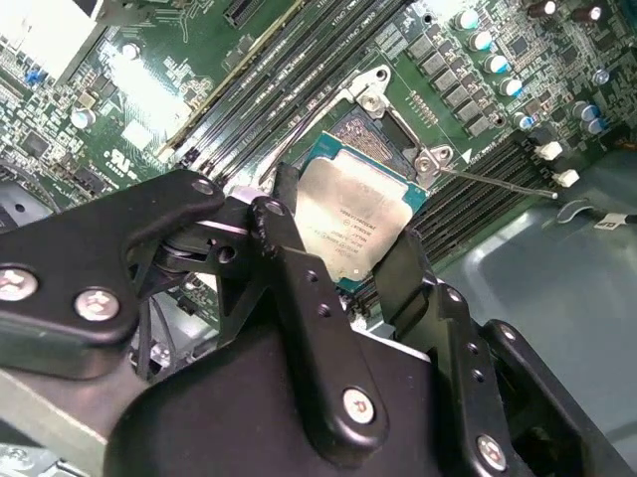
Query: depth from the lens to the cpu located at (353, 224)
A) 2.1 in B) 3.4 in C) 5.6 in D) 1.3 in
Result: C
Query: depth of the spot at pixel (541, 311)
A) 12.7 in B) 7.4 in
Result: B
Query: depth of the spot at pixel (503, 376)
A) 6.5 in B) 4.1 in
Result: B
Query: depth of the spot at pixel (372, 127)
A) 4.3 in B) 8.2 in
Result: B
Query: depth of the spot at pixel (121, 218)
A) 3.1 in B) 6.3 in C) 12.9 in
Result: A
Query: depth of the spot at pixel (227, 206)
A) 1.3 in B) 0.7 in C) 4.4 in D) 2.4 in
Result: C
